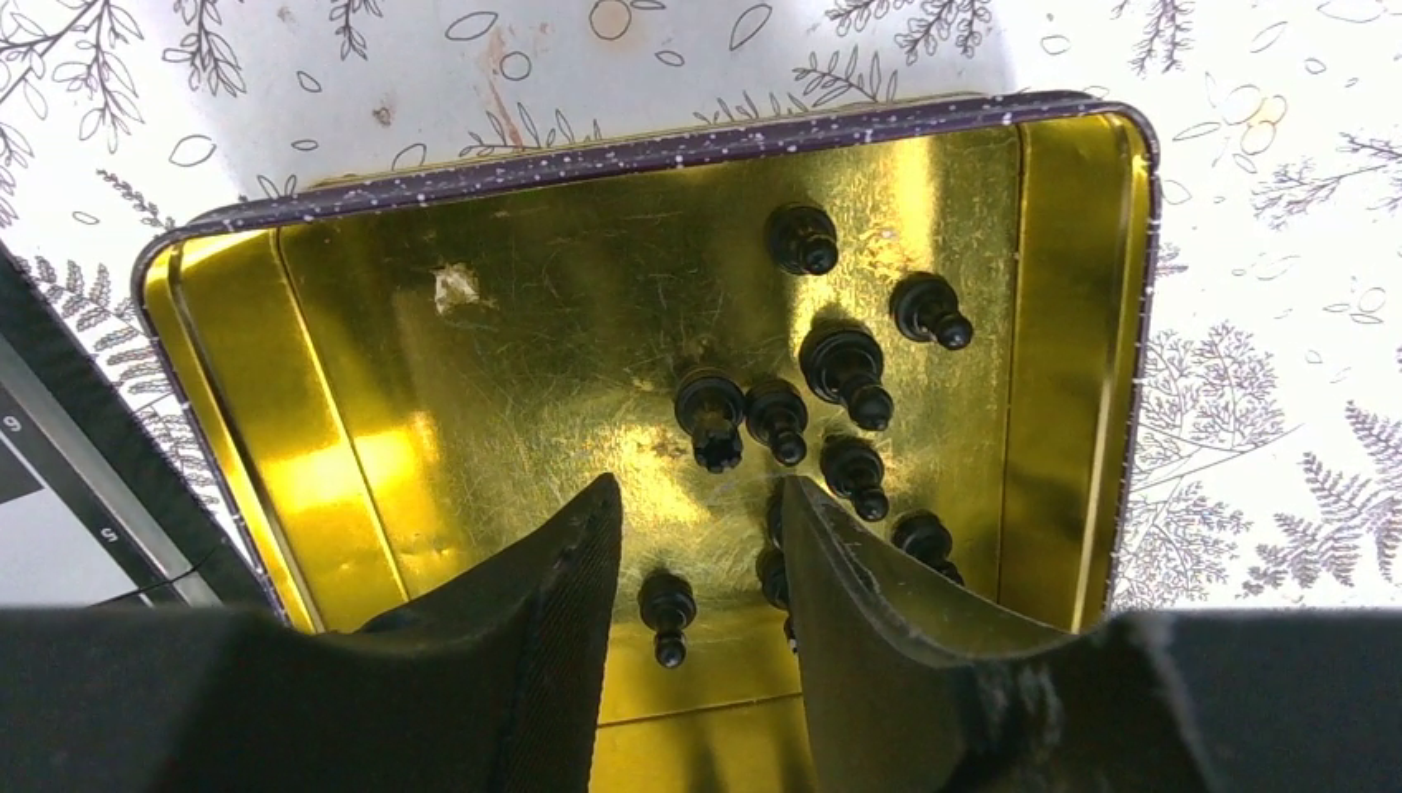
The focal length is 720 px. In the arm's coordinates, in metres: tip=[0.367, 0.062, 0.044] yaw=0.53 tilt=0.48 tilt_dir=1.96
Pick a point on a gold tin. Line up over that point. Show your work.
Gold tin: at (430, 329)
Spot straight below the gripper: (697, 444)
Gap right in the image ≈ -0.062 m
Gap up in the image ≈ 0.027 m
Image right, in the arm's axes = (cos(yaw), sin(yaw)) = (cos(0.53), sin(0.53)) = (0.863, 0.506)
Image up, in the arm's axes = (-sin(yaw), cos(yaw)) = (-0.506, 0.863)
Move = gap right × image right + gap up × image up = -0.062 × (0.863, 0.506) + 0.027 × (-0.506, 0.863) = (-0.067, -0.008) m
Goal = tip + move = (0.367, 0.062) + (-0.067, -0.008) = (0.300, 0.054) m
Length of the move = √((-0.067)² + (-0.008)²) = 0.067 m
Lined up already (within 0.02 m)? 0.067 ≥ 0.02, so no
